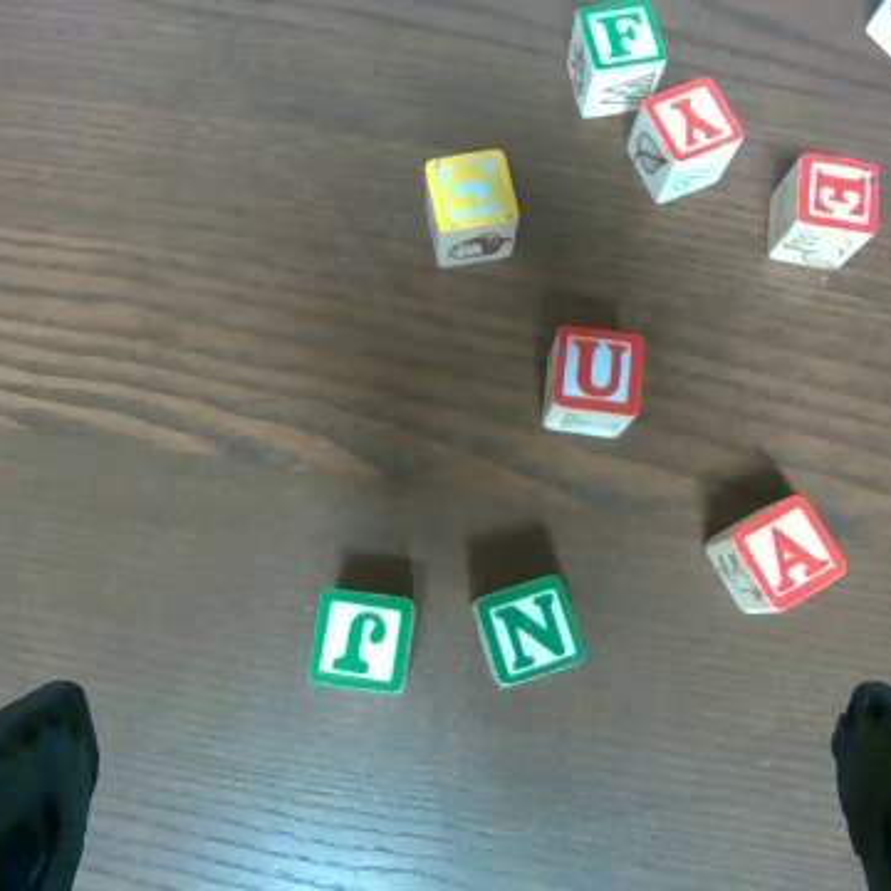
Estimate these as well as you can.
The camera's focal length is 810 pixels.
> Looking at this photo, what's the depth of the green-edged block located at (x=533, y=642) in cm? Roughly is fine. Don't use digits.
twenty-six centimetres
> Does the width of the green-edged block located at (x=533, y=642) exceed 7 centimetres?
nope
